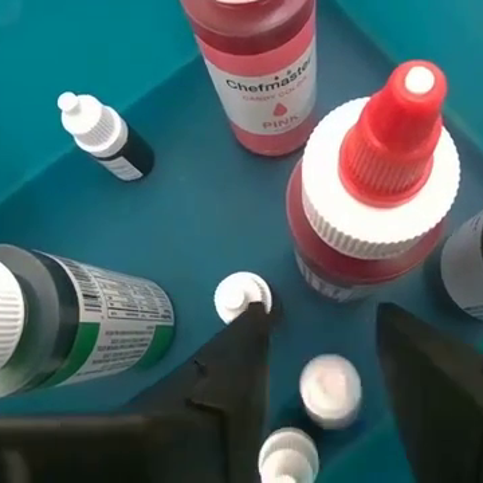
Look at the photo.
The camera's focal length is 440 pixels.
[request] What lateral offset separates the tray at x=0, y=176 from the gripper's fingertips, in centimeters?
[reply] 12.4 centimeters left.
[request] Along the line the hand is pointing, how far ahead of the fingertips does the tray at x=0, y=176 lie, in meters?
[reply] About 0.077 meters.
